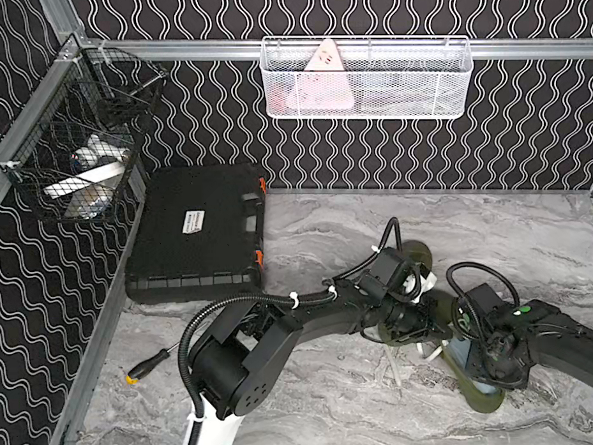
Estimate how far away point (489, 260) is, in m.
1.095
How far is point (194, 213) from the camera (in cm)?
108.8
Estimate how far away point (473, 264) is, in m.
0.865
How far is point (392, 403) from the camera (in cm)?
89.0
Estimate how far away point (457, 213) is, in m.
1.190
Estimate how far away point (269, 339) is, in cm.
54.1
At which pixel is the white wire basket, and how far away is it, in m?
(294, 90), 0.895 m
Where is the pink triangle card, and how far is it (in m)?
(325, 87), 0.884 m
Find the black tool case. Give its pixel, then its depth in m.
(201, 232), 1.049 m
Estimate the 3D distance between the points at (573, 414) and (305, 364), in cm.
51.0
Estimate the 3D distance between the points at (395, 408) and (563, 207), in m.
0.685
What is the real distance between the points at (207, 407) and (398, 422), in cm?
41.8
